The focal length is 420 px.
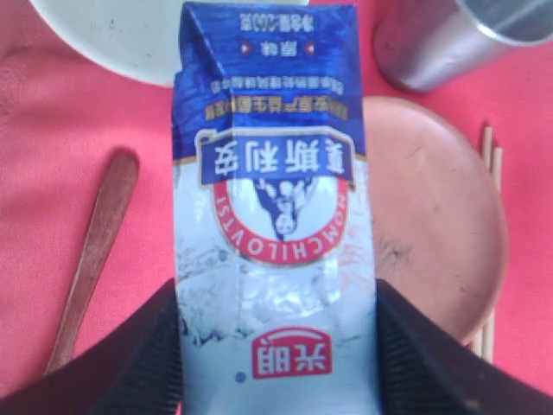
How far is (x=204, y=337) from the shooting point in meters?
0.092

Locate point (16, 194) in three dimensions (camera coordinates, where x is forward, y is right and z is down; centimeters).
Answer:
(20.0, -12.0, 0.2)

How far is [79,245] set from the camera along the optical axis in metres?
0.203

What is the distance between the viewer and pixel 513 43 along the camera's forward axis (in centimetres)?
20.3

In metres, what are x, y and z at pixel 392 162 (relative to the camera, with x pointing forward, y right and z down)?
(0.251, 0.069, -0.017)

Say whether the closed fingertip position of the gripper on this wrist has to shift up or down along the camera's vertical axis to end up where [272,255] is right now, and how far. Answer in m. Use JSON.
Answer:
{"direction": "up", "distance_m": 0.020}

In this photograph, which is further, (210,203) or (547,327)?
(547,327)

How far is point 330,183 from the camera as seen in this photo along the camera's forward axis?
0.315 ft

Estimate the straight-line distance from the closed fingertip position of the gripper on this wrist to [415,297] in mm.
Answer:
143

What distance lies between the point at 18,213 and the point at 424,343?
18.8 centimetres

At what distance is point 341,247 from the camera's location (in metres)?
0.096

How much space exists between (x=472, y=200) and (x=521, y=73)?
0.351 ft

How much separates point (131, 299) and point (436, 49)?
0.200 metres

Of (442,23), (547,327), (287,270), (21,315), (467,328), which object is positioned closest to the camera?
(287,270)

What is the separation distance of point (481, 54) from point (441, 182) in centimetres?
7.5

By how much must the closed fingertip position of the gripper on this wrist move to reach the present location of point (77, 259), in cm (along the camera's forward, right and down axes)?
(8.1, -9.4, -0.1)

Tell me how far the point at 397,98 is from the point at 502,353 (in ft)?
0.537

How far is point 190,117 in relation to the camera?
10.1 cm

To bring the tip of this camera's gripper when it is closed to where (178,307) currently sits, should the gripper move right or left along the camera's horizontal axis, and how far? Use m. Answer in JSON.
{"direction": "left", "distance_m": 0.024}

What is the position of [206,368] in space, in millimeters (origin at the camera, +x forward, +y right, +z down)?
(91, -14, 38)

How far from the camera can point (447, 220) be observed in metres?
0.253

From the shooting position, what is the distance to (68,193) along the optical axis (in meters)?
0.206

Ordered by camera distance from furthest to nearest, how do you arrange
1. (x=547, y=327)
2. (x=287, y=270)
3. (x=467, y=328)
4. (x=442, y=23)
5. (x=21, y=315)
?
(x=547, y=327), (x=467, y=328), (x=442, y=23), (x=21, y=315), (x=287, y=270)

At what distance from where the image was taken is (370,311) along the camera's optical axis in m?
0.098

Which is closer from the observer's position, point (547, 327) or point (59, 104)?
point (59, 104)

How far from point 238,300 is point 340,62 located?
6.0 centimetres

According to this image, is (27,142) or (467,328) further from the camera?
(467,328)
